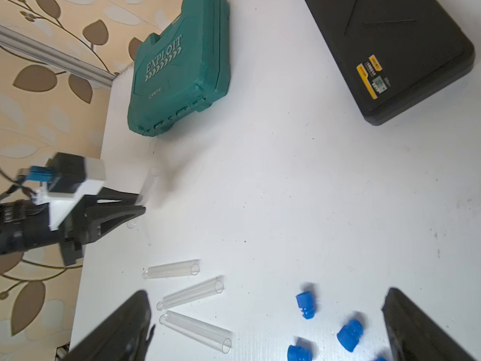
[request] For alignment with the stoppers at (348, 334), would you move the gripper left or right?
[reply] Pretty sure it's right.
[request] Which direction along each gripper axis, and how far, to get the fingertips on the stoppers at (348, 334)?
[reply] Shift 73 mm right, 130 mm down and 68 mm forward.
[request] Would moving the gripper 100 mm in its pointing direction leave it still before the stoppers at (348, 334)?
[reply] no
